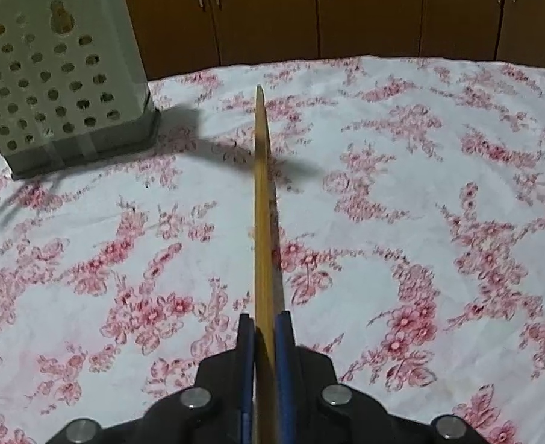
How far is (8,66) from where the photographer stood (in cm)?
18.3

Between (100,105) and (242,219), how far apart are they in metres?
0.130

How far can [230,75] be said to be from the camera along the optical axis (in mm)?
322

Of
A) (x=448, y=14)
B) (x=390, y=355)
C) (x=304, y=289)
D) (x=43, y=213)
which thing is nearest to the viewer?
(x=390, y=355)

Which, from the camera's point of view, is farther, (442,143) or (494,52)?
(494,52)

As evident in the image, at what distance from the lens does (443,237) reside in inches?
6.82

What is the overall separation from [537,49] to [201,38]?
1.501 meters

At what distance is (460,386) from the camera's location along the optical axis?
0.120 meters

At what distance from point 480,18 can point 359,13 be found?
0.538 meters

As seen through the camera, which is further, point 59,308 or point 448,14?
point 448,14

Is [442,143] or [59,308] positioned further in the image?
[442,143]

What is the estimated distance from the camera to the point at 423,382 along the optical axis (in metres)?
0.124

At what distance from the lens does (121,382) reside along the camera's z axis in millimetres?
134

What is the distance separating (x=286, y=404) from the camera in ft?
0.258

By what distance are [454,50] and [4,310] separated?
5.447 ft

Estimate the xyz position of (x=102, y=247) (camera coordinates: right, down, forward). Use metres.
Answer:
(-0.093, 0.014, 0.188)

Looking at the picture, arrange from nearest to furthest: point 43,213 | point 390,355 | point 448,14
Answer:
point 390,355 → point 43,213 → point 448,14

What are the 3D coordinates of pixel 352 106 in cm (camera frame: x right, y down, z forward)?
(6.1, -8.8, 27.0)

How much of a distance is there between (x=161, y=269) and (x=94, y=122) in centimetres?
13.1

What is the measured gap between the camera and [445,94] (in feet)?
0.923

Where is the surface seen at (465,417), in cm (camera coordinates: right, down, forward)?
(7.3, 7.2, 11.1)

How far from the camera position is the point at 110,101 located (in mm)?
223

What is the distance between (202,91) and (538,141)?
0.283 metres
